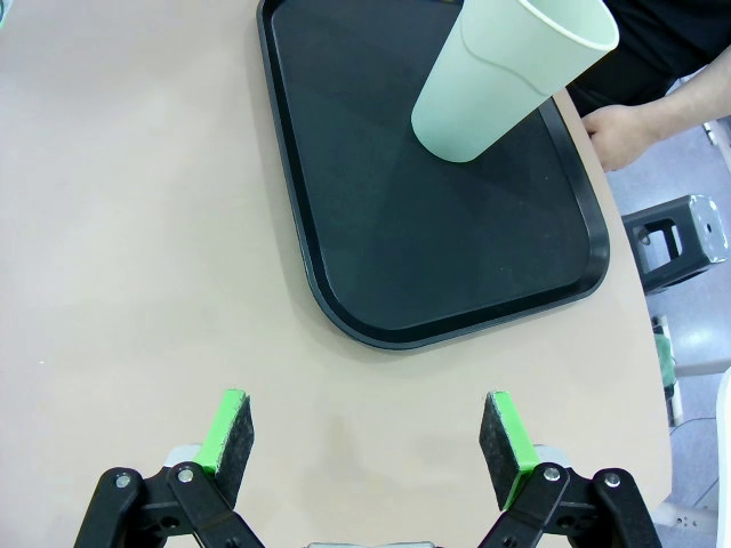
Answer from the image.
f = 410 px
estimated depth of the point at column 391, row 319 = 0.276 m
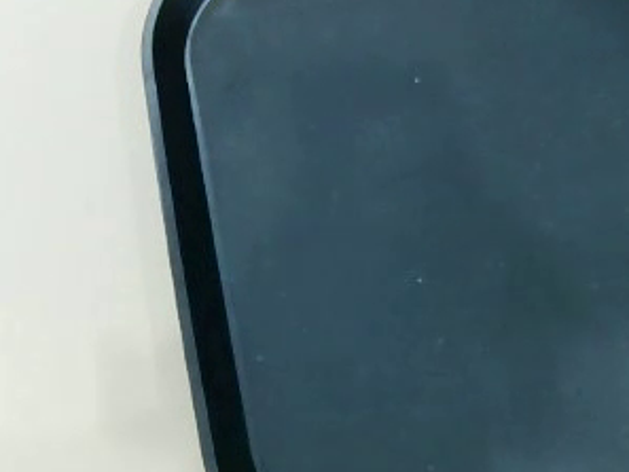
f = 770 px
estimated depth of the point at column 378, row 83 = 0.285 m
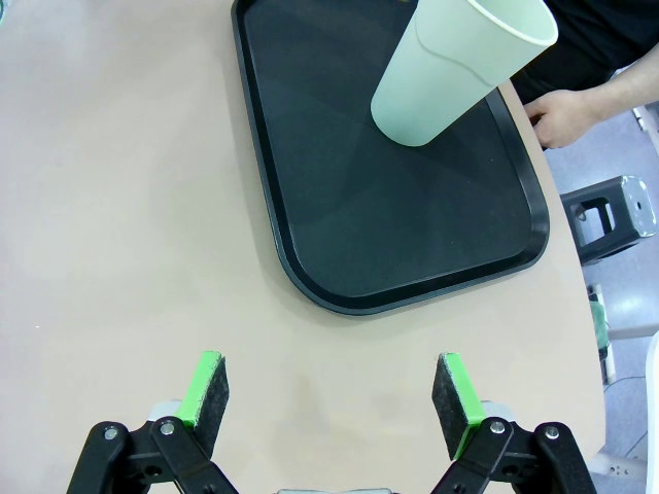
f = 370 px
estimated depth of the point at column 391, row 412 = 0.267 m
